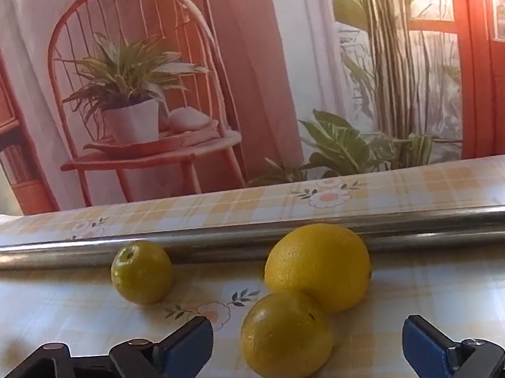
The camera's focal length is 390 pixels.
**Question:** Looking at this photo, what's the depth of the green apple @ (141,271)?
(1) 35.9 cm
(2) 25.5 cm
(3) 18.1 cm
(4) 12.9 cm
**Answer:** 2

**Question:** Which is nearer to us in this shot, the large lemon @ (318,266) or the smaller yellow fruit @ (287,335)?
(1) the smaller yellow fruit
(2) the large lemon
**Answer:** 1

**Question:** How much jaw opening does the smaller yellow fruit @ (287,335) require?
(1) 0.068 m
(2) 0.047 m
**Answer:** 2

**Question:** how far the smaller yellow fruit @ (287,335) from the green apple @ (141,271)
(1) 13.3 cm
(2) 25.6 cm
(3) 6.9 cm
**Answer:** 1

